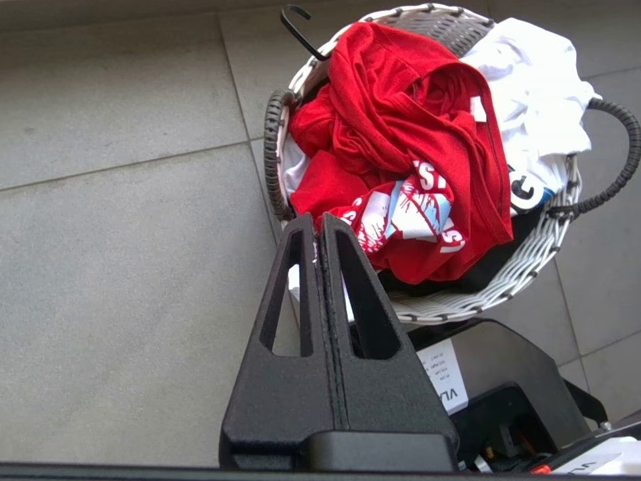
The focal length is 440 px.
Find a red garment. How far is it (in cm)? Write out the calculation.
Pixel: (385, 131)
Opposite edges: (318, 92), (511, 229)
Size in the image = √((511 - 318)² + (229 - 92)²) = 237 px
Actual size ≈ 24.0 cm
Distance = focal length · actual size / size in the image = 440 · 24.0 / 237 = 44.6 cm
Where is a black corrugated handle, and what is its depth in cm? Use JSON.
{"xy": [572, 211], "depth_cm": 52.3}
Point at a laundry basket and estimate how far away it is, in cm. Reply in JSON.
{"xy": [453, 25], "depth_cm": 51.5}
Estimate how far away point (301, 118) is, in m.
0.455
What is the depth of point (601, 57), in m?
1.024
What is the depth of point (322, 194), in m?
0.422
